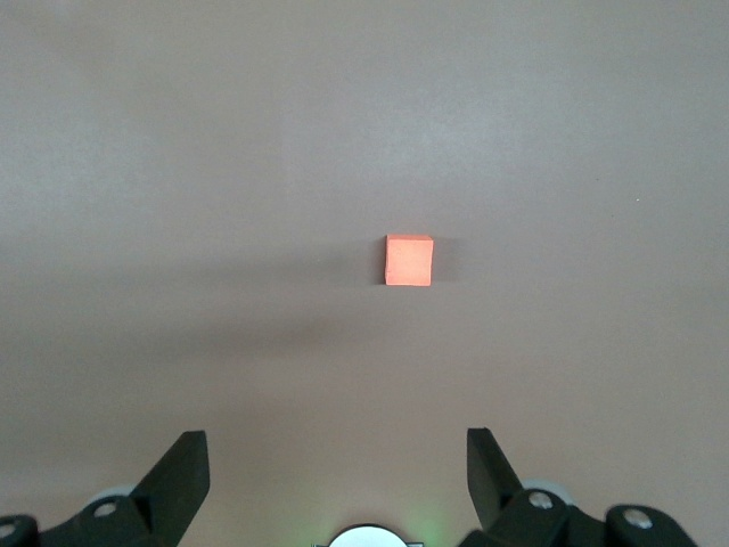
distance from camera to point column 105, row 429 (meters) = 0.701
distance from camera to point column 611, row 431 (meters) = 0.691
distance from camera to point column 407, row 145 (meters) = 0.608
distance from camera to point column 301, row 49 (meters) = 0.584
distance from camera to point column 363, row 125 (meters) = 0.604
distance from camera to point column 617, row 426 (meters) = 0.689
